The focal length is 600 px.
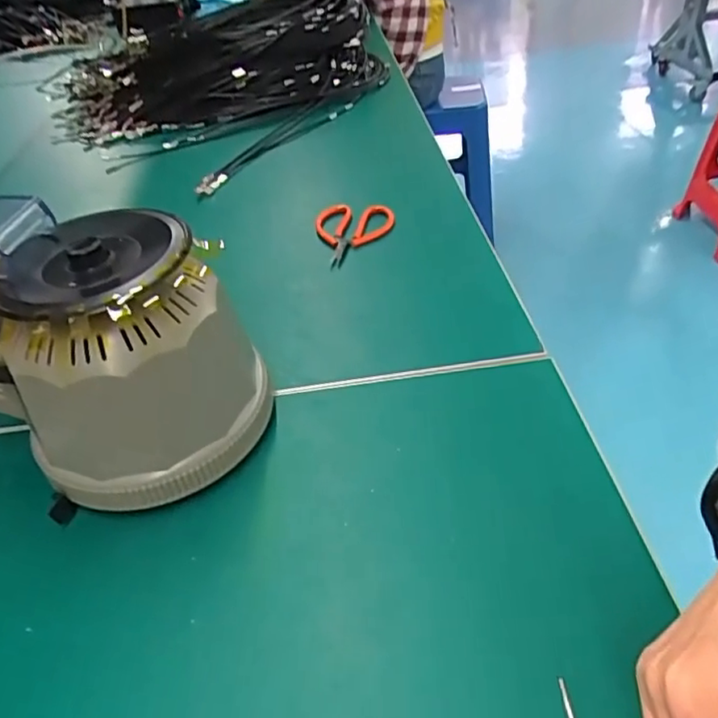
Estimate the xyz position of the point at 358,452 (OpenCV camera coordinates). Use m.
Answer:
(0.000, 0.063, 0.411)

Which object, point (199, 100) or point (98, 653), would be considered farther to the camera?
point (199, 100)

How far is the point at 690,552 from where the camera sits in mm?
2166

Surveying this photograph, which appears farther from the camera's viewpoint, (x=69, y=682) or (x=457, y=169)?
(x=457, y=169)

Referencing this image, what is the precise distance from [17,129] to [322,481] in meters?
1.237

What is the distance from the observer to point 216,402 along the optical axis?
1.538 feet

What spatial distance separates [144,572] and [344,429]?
156mm

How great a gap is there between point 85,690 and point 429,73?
164.5 cm

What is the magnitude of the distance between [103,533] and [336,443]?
0.518 feet

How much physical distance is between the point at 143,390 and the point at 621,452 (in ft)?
7.143

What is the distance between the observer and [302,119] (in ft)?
2.961

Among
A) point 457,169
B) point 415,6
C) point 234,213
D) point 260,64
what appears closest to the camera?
point 234,213

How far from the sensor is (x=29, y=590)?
35.6 cm

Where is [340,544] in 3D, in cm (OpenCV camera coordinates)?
(-1.1, 11.2, 36.4)

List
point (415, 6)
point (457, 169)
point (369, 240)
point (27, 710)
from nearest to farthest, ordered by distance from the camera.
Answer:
point (27, 710)
point (369, 240)
point (415, 6)
point (457, 169)

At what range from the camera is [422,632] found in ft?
1.055

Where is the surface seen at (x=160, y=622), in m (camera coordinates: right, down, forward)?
(-0.110, 0.146, 0.335)

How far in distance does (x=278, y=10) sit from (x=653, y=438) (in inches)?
75.66

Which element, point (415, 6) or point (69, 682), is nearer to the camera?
point (69, 682)

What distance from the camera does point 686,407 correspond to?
7.175 feet

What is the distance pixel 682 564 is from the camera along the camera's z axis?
2118 mm

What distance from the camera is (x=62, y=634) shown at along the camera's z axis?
0.334m

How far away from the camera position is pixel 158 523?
0.377 metres
